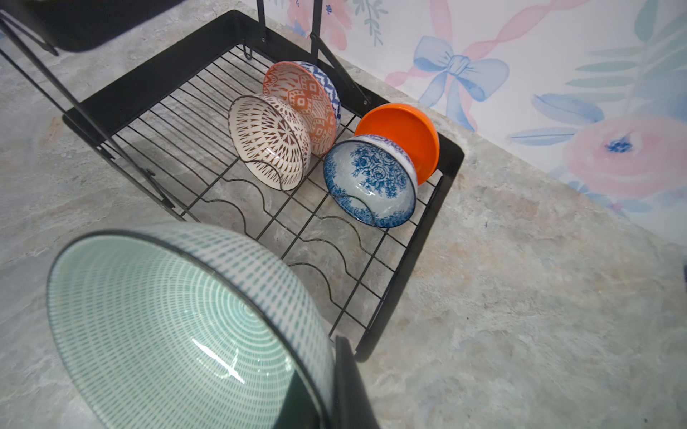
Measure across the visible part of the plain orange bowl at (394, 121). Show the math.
Real size: about 10.1 cm
Opposite edges: (371, 110), (437, 161)
Size in pixels = sqrt((437 - 371)^2 + (161 - 110)^2) = 83 px
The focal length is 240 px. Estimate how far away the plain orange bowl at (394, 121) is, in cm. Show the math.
Depth = focal length * real size / size in pixels = 240 * 10.1 / 83 = 29.2 cm
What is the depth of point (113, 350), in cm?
10.4
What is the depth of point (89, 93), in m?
0.37
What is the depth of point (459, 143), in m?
0.42
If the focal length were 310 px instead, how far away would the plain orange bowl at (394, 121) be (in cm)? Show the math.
Depth = focal length * real size / size in pixels = 310 * 10.1 / 83 = 37.7 cm
